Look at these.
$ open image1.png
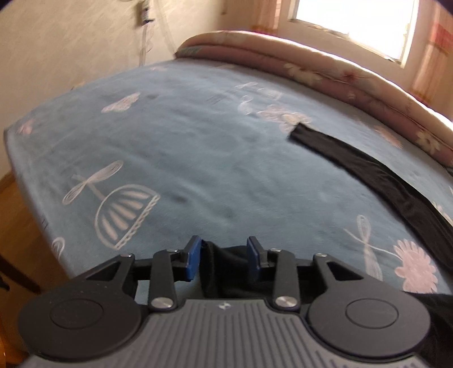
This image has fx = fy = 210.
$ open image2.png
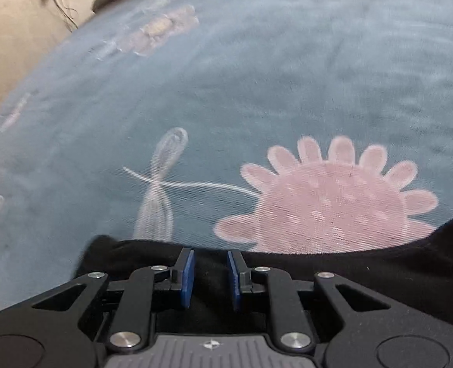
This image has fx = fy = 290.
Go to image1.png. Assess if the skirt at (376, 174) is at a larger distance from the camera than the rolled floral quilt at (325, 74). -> No
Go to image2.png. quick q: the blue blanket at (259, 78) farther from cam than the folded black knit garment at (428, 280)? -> Yes
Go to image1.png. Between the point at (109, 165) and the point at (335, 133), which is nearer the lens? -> It's the point at (109, 165).
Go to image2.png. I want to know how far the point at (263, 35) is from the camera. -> Somewhere near 13 inches.
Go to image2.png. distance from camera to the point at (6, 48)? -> It's 44 inches away.
